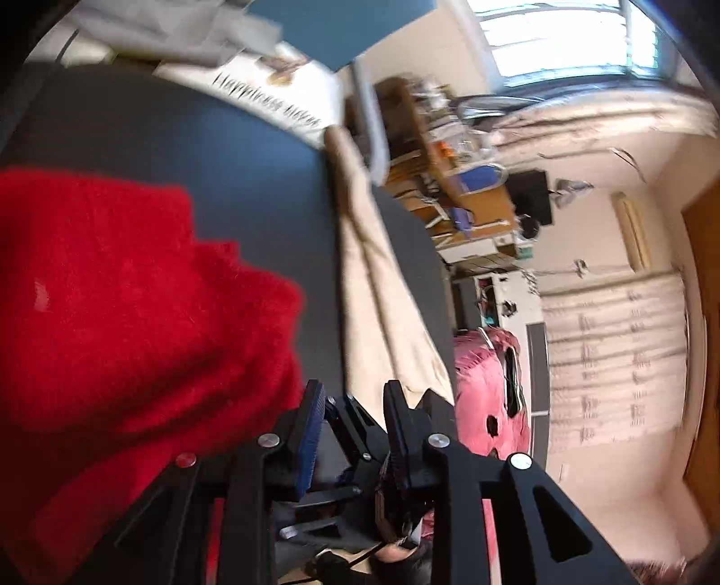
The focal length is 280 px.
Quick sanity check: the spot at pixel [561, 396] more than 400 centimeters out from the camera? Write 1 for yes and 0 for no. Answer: 0
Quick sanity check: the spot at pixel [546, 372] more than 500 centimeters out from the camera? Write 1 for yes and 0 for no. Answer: 0
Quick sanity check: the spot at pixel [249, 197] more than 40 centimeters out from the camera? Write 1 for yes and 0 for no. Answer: 0
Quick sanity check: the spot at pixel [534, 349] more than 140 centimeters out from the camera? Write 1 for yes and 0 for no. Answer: 1
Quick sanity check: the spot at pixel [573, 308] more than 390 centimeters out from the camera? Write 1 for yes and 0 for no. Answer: 0
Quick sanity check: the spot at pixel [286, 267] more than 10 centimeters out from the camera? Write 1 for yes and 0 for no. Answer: 1
